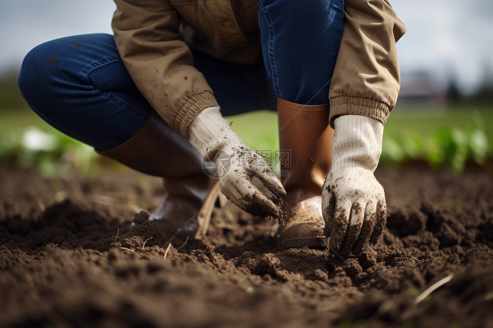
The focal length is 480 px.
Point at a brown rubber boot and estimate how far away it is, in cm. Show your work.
Pixel: (304, 170)
Edges: (302, 246), (304, 105)
Size in pixels = sqrt((304 - 302)^2 + (246 - 105)^2) = 141 px
Physical size ≈ 27.3 cm
Depth = focal length * physical size / size in pixels = 480 * 27.3 / 141 = 92.9 cm
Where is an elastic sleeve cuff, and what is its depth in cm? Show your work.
Pixel: (357, 108)
Edges: (330, 106), (390, 111)
Size in pixels = sqrt((390 - 330)^2 + (111 - 106)^2) = 60 px
Physical size ≈ 10.4 cm
Depth = focal length * physical size / size in pixels = 480 * 10.4 / 60 = 83.2 cm
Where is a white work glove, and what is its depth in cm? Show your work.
Pixel: (353, 186)
Edges: (350, 253), (357, 116)
Size in pixels = sqrt((357 - 350)^2 + (253 - 116)^2) = 137 px
Physical size ≈ 23.9 cm
Depth = focal length * physical size / size in pixels = 480 * 23.9 / 137 = 83.7 cm
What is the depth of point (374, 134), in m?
0.846
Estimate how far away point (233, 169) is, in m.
0.858
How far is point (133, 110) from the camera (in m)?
1.045
